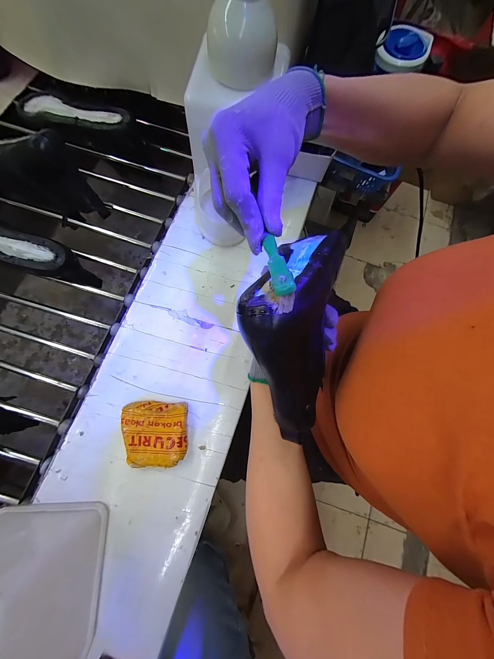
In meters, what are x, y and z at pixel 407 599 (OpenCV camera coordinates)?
(0.081, 0.136, 0.122)

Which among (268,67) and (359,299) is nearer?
(268,67)

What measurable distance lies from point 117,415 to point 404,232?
1.651m

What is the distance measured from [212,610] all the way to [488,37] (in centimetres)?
235.1

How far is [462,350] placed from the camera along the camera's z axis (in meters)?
0.155

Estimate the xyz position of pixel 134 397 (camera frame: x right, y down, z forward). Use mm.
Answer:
(-174, 104, 372)

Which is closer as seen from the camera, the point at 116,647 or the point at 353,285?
the point at 116,647

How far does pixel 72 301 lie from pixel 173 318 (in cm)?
37.3

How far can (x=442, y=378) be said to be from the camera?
15.3cm

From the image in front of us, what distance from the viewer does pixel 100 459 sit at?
347 millimetres

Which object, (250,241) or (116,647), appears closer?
(250,241)

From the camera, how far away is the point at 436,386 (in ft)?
0.503

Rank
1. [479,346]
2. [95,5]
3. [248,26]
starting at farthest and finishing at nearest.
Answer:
[95,5] > [248,26] > [479,346]

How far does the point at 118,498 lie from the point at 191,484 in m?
0.100

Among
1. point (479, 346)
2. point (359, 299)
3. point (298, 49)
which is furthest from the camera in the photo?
point (359, 299)

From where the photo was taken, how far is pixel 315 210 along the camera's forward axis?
133.3cm

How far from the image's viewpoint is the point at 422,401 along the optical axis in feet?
0.508

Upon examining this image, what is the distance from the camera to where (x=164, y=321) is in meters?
0.403

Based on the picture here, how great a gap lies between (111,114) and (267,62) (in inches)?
12.97

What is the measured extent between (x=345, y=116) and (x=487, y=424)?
10.55 inches

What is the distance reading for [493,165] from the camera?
9.19 inches

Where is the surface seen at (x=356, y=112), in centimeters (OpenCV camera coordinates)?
(10.2, -20.2, 22.5)

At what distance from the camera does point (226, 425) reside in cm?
37.2
